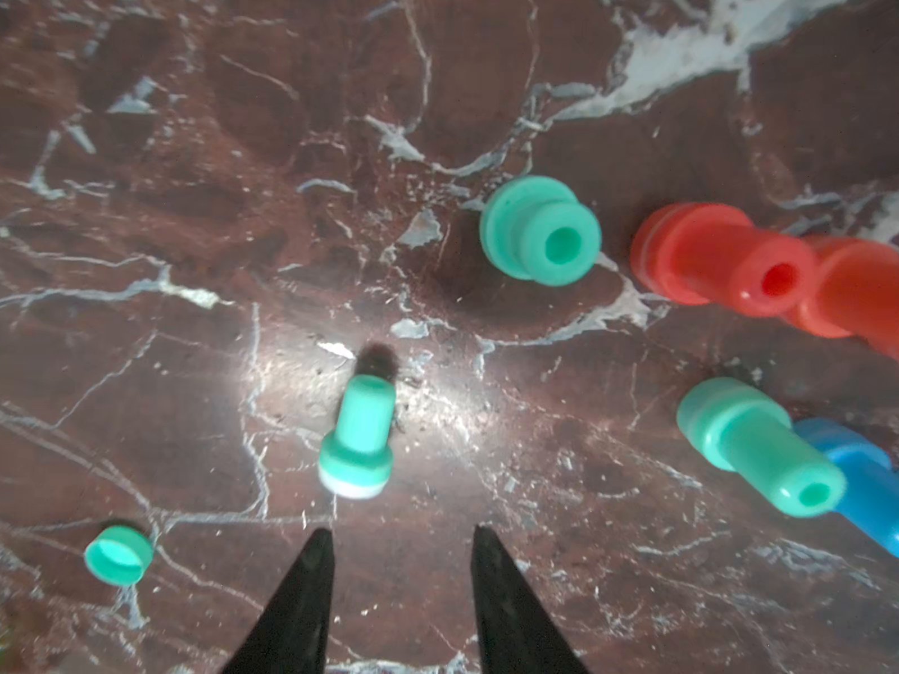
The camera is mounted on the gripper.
The teal stamp near column 355, row 435 sits on which side of the fingers, left or right?
Answer: left
Estimate the distance from the camera to the teal stamp near column 355, row 435. A rough figure will do.
Answer: 5 inches
